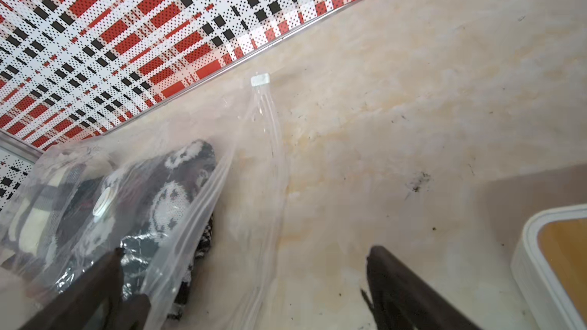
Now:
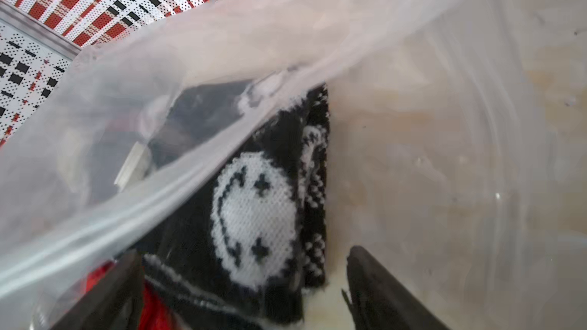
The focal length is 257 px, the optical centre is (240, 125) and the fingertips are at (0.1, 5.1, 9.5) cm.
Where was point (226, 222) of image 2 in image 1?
[156, 219]
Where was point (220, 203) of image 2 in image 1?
[153, 212]
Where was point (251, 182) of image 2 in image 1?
[169, 195]
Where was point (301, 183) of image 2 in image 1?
[193, 192]
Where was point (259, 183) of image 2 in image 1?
[172, 194]
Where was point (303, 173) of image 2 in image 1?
[195, 189]
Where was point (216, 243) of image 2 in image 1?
[151, 232]
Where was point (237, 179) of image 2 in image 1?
[162, 196]
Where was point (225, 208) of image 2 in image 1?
[156, 213]
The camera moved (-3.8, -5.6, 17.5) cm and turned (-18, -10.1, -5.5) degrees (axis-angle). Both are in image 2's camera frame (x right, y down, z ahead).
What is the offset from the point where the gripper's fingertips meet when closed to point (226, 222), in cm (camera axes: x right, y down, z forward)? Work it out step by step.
In image 1: (156, 219)
Lens distortion: small
With the camera's turn undone = (156, 219) rotated by (18, 10.1, 5.5) degrees = (203, 127)
Parallax in y = 127 - 222 = -95 px
Pixels from centre = 127 - 125 = 2 px
Depth = (focal length × move down - pixels from centre × move ahead) / parallax = (257 × (-5.6) - 2 × 17.5) / (-95) = (-1439.2 - 35) / (-95) = -1474.2 / (-95) = 15.5 cm
Right of the camera ≈ -0.9 cm
Down from the camera ≈ 5.5 cm
Offset = (right, down, depth) - fingertips = (-0.9, 5.5, 15.5) - (0.1, 5.1, 9.5) = (-1.0, 0.4, 6.0) cm
If I closed now, would that point be between the fingertips? no
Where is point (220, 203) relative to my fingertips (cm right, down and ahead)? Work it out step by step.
In image 1: (153, 212)
Lens distortion: small
With the camera's turn undone = (153, 212) rotated by (18, 10.1, 5.5) degrees = (201, 121)
Parallax in y = 121 - 203 = -82 px
Pixels from centre = 121 - 125 = -4 px
Depth = (focal length × move down - pixels from centre × move ahead) / parallax = (257 × (-5.6) - (-4) × 17.5) / (-82) = (-1439.2 - (-70)) / (-82) = -1369.2 / (-82) = 16.7 cm
Right of the camera ≈ -1.3 cm
Down from the camera ≈ 4.8 cm
Offset = (right, down, depth) - fingertips = (-1.3, 4.8, 16.7) - (0.1, 5.1, 9.5) = (-1.4, -0.3, 7.2) cm
If I closed now, would that point be between the fingertips? no
